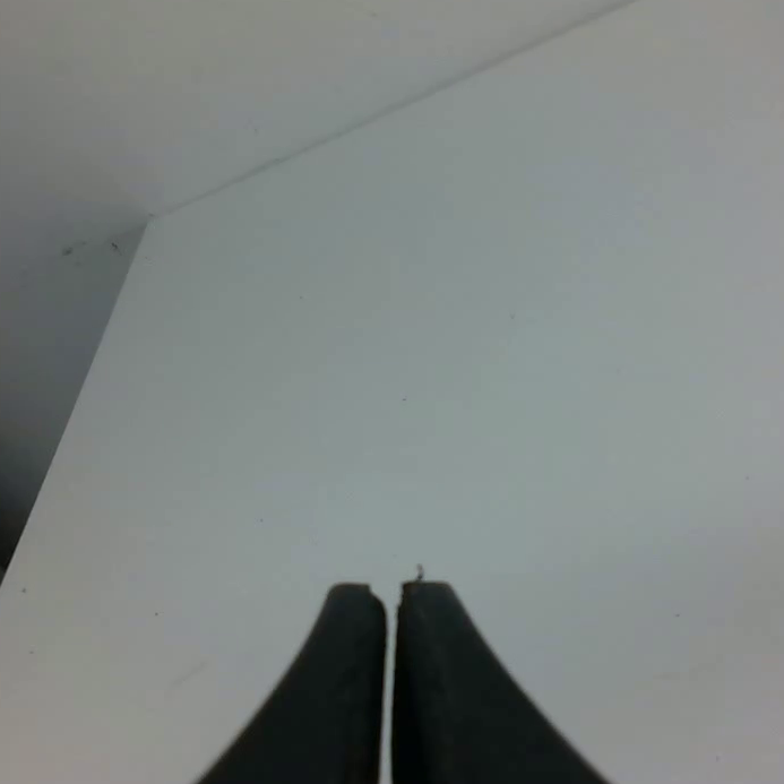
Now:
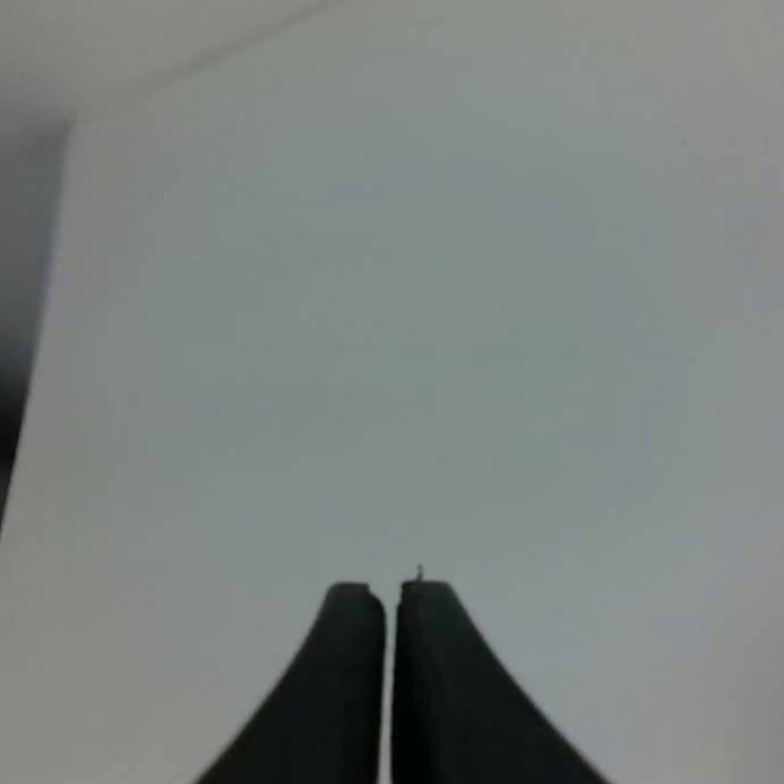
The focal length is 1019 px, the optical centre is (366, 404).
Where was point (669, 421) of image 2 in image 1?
[586, 344]
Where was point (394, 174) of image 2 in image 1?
[389, 231]
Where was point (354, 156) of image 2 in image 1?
[360, 225]
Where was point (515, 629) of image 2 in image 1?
[461, 482]
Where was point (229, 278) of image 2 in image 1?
[253, 307]
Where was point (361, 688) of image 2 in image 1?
on the gripper
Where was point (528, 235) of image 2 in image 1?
[489, 252]
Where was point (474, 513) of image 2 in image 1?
[434, 418]
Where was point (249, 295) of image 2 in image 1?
[268, 315]
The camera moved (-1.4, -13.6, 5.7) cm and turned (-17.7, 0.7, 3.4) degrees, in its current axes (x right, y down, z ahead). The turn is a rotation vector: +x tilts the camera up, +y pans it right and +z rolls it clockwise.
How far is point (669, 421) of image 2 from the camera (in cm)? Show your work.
Match in image 1: (586, 344)
Lens distortion: small
Corrected for the turn = (586, 344) rotated by (17.7, -0.7, -3.4) degrees = (574, -2)
Parallax in y = -2 - 421 = -423 px
Pixels from centre = -2 - 404 = -406 px
Depth = (focal length × move down - pixels from centre × move ahead) / parallax = (1019 × (-13.6) - (-406) × 5.7) / (-423) = (-13858.4 - (-2314.2)) / (-423) = -11544.2 / (-423) = 27.3 cm
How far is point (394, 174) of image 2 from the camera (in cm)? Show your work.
Match in image 1: (389, 231)
Lens distortion: small
Corrected for the turn = (389, 231) rotated by (17.7, -0.7, -3.4) degrees = (357, -123)
Parallax in y = -123 - 174 = -297 px
Pixels from centre = -123 - 404 = -527 px
Depth = (focal length × move down - pixels from centre × move ahead) / parallax = (1019 × (-13.6) - (-527) × 5.7) / (-297) = (-13858.4 - (-3003.9)) / (-297) = -10854.5 / (-297) = 36.5 cm
